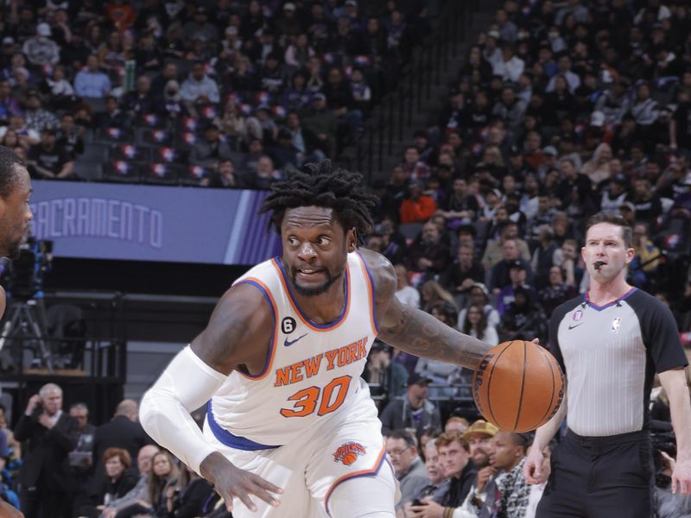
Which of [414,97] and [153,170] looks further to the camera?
[414,97]

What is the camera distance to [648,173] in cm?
2821

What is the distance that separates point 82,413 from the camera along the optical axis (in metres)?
22.6

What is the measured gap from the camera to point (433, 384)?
70.4 feet

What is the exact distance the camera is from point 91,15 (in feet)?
124

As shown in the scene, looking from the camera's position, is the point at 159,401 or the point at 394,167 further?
the point at 394,167

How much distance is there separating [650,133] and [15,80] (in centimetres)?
967

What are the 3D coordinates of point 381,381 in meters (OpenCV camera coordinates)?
(0.35, 1.21, 22.53)

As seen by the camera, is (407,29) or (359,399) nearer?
(359,399)

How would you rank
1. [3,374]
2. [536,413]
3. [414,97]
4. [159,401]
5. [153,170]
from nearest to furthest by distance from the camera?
1. [159,401]
2. [536,413]
3. [3,374]
4. [153,170]
5. [414,97]

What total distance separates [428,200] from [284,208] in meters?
20.9

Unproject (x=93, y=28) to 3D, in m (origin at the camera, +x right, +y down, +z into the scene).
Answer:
(-4.06, -3.72, 36.70)

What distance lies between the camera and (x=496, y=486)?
44.9 feet

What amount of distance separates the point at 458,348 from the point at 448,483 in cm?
492

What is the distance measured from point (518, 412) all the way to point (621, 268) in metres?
1.29

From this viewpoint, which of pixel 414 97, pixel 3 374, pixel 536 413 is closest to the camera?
pixel 536 413

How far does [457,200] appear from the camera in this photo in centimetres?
2958

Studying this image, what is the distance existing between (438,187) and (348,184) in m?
21.5

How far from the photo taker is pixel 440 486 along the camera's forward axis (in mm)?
14959

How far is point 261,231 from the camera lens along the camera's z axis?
100.0ft

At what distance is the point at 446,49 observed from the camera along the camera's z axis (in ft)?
126

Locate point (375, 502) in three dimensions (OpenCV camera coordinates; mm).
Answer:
(119, 978, 9130)

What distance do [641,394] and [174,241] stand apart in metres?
20.4
